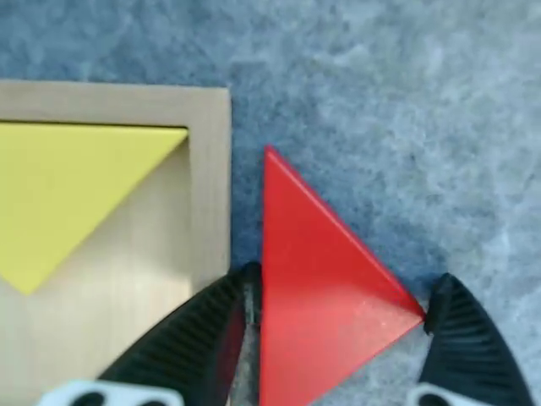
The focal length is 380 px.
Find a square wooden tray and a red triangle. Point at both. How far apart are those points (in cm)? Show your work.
Square wooden tray: at (161, 247), depth ≈ 11.4 cm
Red triangle: at (335, 308), depth ≈ 11.0 cm
Gap across the image ≈ 5.4 cm
Depth gap = 11.4 - 11.0 = 0.4 cm
Distance = √(gap across the image² + depth gap²) = √(5.4² + 0.4²) = 5.4 cm
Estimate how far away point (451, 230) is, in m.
0.110
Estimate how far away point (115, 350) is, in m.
0.126
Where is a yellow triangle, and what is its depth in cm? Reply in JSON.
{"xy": [66, 173], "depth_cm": 9.8}
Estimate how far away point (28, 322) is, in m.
0.124
